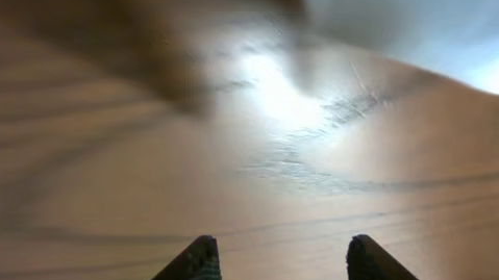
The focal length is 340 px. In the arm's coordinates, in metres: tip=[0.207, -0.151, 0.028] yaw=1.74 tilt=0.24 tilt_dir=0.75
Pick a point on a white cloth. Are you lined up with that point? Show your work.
White cloth: at (492, 14)
Spot straight below the gripper: (268, 156)
Offset right in the image: about 0.069 m
Offset up in the image: about 0.052 m
Image right, in the arm's axes = (cos(yaw), sin(yaw)) = (cos(1.74), sin(1.74)) = (-0.168, 0.986)
Image up, in the arm's axes = (-sin(yaw), cos(yaw)) = (-0.986, -0.168)
Move = offset right * image right + offset up * image up = 0.069 * (-0.168, 0.986) + 0.052 * (-0.986, -0.168) = (-0.063, 0.059) m
Goal = tip + move = (0.207, -0.151) + (-0.063, 0.059) = (0.144, -0.092) m
Length of the move = sqrt((-0.063)^2 + 0.059^2) = 0.086 m
Lined up (within 0.02 m)? 0.086 >= 0.02, so no
